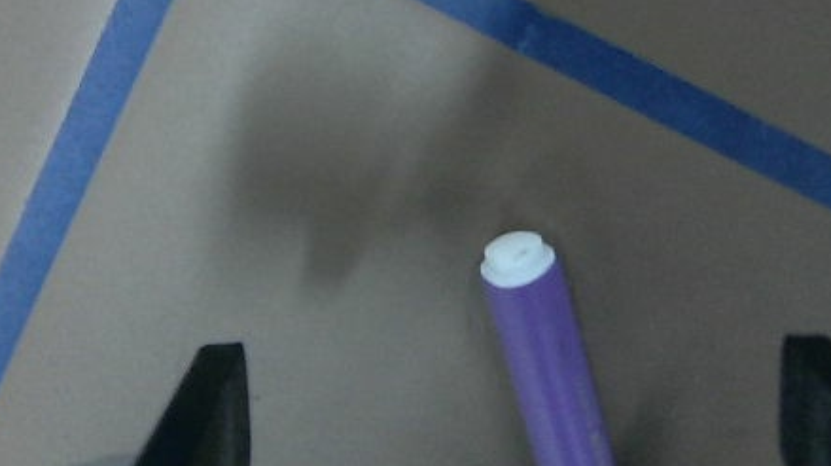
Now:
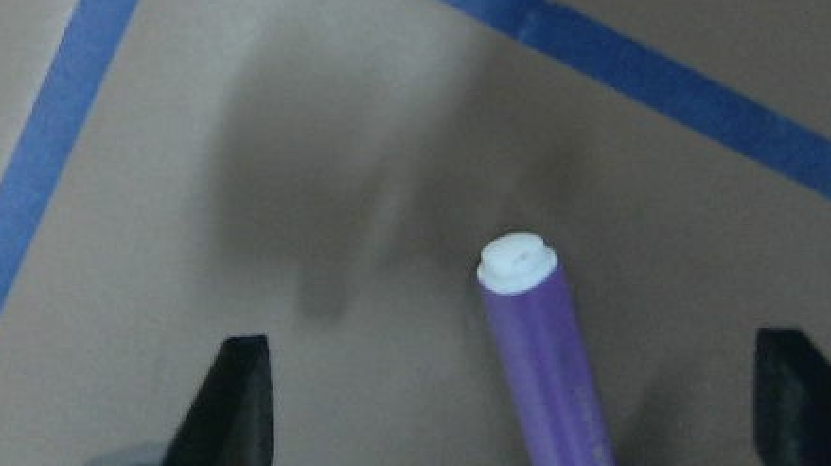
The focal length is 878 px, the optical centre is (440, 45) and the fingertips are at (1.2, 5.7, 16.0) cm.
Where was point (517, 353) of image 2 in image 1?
[519, 347]
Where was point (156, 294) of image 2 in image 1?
[178, 289]
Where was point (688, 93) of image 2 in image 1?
[676, 101]
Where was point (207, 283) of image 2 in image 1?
[226, 279]
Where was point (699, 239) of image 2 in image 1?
[689, 238]
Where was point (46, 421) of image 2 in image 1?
[74, 410]
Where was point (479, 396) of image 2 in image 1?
[482, 387]
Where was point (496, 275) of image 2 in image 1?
[498, 271]
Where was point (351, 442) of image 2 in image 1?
[359, 429]
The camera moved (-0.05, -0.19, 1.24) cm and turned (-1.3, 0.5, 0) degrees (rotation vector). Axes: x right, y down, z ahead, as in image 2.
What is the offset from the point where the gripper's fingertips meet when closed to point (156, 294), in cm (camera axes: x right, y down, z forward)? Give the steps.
Match in image 1: (178, 289)
Lens distortion: small
With the camera's turn undone = (178, 289) rotated by (1.3, -0.5, 0) degrees = (171, 268)
Disparity in y = 268 − 294 = -26 px
Pixels from centre = 268 − 45 = 223 px
Depth = (focal length × move down − pixels from centre × move ahead) / disparity = (878 × (-0.19) − 223 × 1.24) / (-26) = (-166.82 − 276.52) / (-26) = -443.34 / (-26) = 17.1 cm
Right of the camera = (x − centre x) × depth / focal length = (156 − 440) × 17.1 / 878 = -5.5 cm
Down from the camera = (y − centre y) × depth / focal length = (294 − 45) × 17.1 / 878 = 4.8 cm
From the fingertips = (right, down, depth) − fingertips = (-5.5, 4.8, 17.1) − (1.2, 5.7, 16.0) = (-6.7, -0.9, 1.1) cm
Between the fingers? no
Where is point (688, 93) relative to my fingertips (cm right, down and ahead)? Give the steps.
Match in image 1: (676, 101)
Lens distortion: small
With the camera's turn undone = (676, 101) rotated by (1.3, -0.5, 0) degrees = (668, 81)
Disparity in x = 668 − 688 = -20 px
Pixels from centre = 668 − 440 = 228 px
Depth = (focal length × move right − pixels from centre × move ahead) / disparity = (878 × (-0.05) − 228 × 1.24) / (-20) = (-43.9 − 282.72) / (-20) = -326.62 / (-20) = 16.3 cm
Right of the camera = (x − centre x) × depth / focal length = (688 − 440) × 16.3 / 878 = 4.6 cm
Down from the camera = (y − centre y) × depth / focal length = (93 − 45) × 16.3 / 878 = 0.9 cm
From the fingertips = (right, down, depth) − fingertips = (4.6, 0.9, 16.3) − (1.2, 5.7, 16.0) = (3.4, -4.8, 0.3) cm
Between the fingers? no
